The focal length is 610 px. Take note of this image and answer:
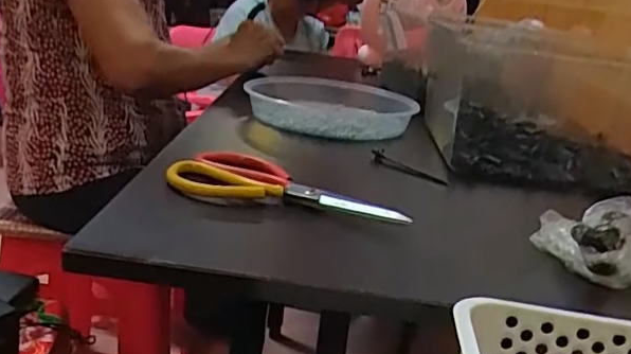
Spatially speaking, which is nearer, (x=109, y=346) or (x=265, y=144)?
(x=265, y=144)

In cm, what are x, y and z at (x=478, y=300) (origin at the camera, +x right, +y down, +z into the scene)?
(10.4, 7.9, 39.8)

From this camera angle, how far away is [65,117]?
3.076 feet

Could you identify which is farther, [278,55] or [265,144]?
[278,55]

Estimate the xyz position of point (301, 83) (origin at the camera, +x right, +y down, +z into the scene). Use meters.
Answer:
(-0.022, -0.143, 0.938)

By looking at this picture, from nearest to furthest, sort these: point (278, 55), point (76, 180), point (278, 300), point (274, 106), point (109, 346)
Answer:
1. point (278, 300)
2. point (274, 106)
3. point (76, 180)
4. point (278, 55)
5. point (109, 346)

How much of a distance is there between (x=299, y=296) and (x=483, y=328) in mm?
121

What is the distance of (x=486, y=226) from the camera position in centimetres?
70.0

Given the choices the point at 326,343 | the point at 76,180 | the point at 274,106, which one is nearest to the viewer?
the point at 326,343

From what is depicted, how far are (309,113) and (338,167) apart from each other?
10.0cm

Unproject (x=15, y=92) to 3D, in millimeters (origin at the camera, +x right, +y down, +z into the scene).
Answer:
(-468, -131, 937)

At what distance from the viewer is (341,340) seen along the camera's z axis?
2.098 feet

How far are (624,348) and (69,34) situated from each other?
818mm

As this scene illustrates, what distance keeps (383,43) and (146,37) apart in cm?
85.3

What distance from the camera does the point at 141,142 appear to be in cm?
99.5

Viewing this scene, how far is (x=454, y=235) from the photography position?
689 millimetres

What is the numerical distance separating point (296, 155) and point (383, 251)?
0.255m

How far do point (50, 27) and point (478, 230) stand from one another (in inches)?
27.39

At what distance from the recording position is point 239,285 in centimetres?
39.6

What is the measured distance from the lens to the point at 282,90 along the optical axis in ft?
3.049

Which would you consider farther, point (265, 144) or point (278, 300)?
point (265, 144)

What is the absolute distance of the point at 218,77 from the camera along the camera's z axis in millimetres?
992

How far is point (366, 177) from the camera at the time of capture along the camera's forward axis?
2.424 feet
